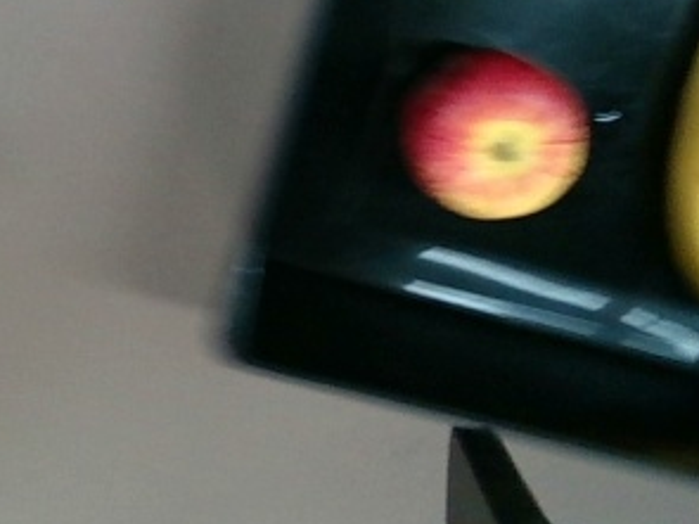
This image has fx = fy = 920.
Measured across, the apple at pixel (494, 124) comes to 7.7 cm.
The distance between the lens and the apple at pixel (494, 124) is 37.3 cm.
